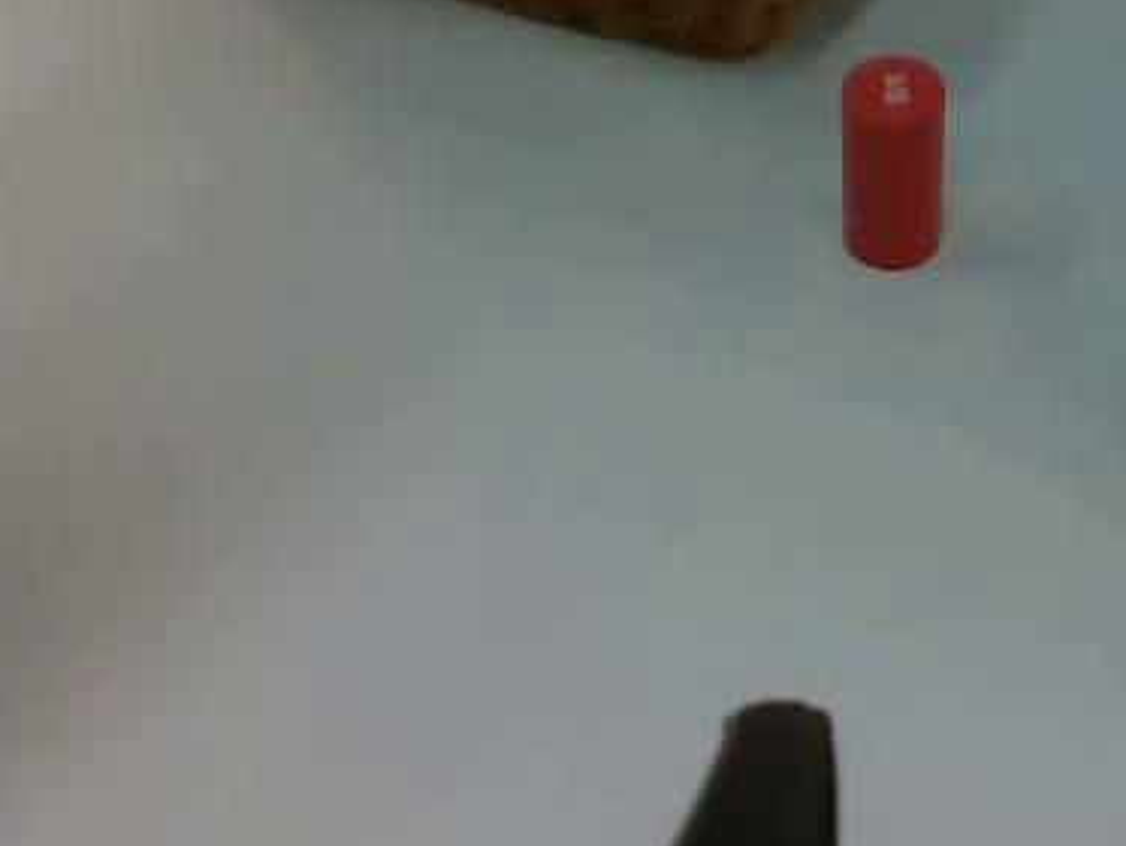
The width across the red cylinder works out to 2.8 centimeters.
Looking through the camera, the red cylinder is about 50.0 centimeters away.
